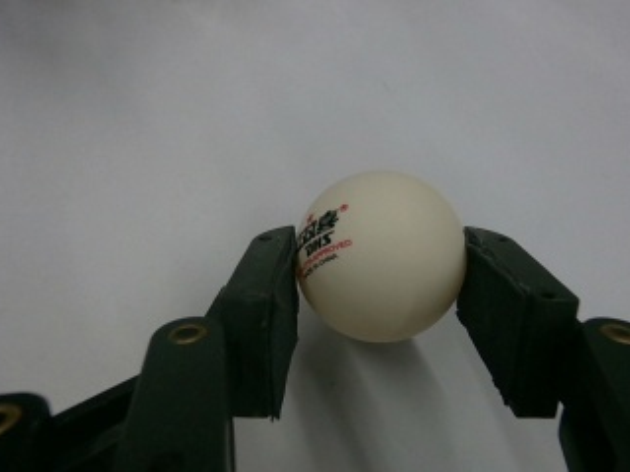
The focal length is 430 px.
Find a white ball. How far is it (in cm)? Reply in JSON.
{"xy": [380, 233], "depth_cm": 7.1}
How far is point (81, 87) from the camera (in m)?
0.146
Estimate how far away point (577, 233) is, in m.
0.146
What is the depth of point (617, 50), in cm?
19.8
